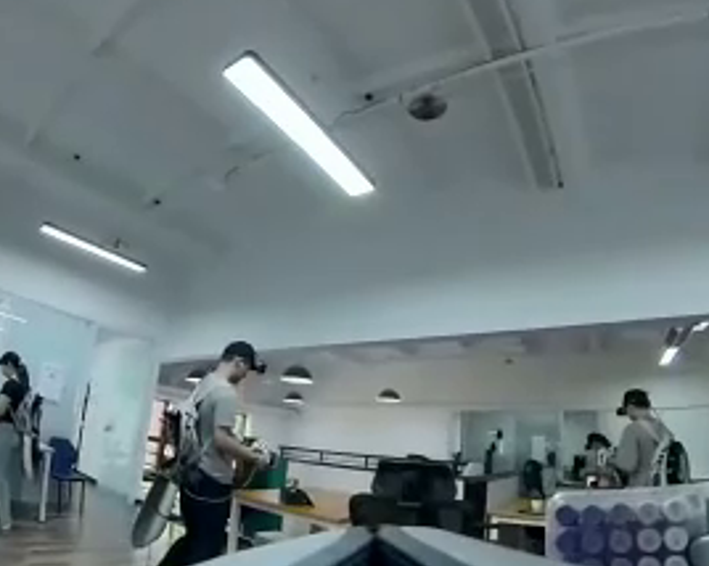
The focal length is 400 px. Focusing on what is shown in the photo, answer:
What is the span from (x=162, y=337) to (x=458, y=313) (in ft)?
14.29

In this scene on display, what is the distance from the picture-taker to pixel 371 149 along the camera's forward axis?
3.41 m

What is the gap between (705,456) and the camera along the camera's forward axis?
380.7cm

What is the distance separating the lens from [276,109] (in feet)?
6.71

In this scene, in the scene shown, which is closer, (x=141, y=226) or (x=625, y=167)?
(x=625, y=167)

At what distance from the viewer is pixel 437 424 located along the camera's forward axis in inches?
181.94

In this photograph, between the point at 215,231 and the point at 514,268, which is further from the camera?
the point at 215,231

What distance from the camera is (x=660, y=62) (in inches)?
80.95

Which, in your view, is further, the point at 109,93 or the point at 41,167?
the point at 41,167

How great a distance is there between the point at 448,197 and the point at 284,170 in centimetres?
160.7

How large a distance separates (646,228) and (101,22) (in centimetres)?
424.7

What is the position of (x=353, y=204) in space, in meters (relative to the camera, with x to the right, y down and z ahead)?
(-0.015, -0.845, 4.302)

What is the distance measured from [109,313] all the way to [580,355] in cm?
622.2

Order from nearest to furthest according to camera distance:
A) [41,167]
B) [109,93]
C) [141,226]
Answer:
[109,93] < [41,167] < [141,226]

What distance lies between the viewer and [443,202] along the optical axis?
378.2cm

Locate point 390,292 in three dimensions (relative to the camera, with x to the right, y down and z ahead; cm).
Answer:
(33.6, 8.3, 374.0)

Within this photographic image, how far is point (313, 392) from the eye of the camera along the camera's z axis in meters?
5.87

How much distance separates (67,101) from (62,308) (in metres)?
2.59

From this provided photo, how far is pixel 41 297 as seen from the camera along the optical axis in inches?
165.63

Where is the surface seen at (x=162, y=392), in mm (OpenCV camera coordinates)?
(-2894, 1595, 5502)

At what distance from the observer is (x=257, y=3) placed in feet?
7.55

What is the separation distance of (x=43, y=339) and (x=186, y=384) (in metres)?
2.14

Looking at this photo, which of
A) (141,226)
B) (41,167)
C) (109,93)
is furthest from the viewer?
(141,226)
